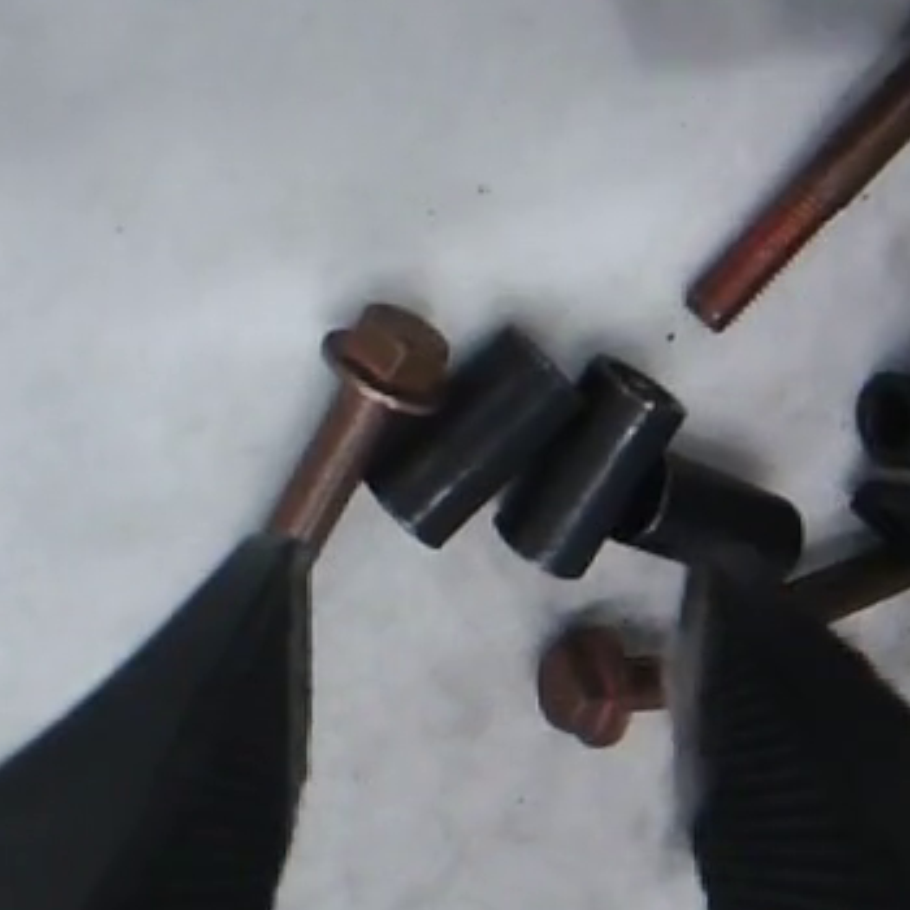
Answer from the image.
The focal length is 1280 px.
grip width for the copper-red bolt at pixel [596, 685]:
0.019 meters.
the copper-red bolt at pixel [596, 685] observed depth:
0.224 meters.
